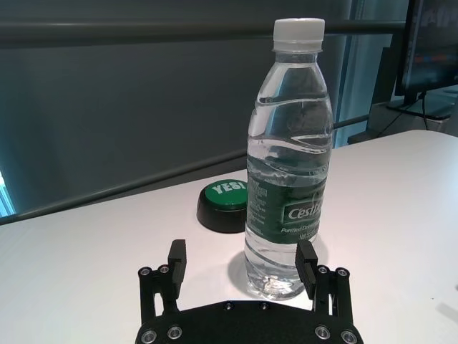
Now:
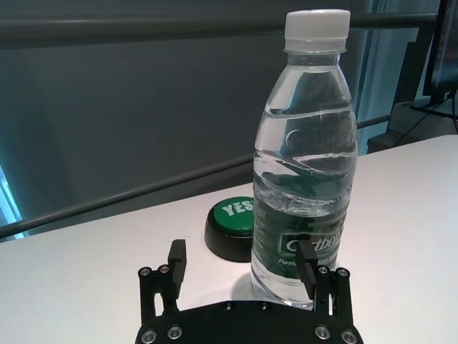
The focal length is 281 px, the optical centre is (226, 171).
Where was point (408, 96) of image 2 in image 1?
[385, 97]
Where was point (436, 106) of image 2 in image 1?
[408, 106]
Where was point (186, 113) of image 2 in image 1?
[176, 112]
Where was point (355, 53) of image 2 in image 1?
[335, 58]
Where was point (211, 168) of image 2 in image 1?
[200, 164]
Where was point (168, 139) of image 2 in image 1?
[158, 136]
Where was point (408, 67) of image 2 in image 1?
[384, 70]
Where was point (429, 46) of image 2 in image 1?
[401, 51]
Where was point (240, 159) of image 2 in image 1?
[230, 154]
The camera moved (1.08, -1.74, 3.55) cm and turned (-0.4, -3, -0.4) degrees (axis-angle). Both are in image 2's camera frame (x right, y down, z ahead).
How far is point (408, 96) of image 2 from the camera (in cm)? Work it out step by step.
In image 1: (385, 97)
Lens distortion: small
Corrected for the turn = (385, 97) rotated by (0.4, 3, 0.4) degrees = (406, 94)
Parallax in x = 406 - 408 = -2 px, too small to triangulate
Depth by eye ≈ 102.2 cm
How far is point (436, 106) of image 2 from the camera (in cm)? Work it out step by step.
In image 1: (408, 106)
Lens distortion: small
Corrected for the turn = (408, 106) rotated by (0.4, 3, 0.4) degrees = (430, 103)
Parallax in x = 430 - 436 = -6 px, too small to triangulate
Depth by eye ≈ 89.5 cm
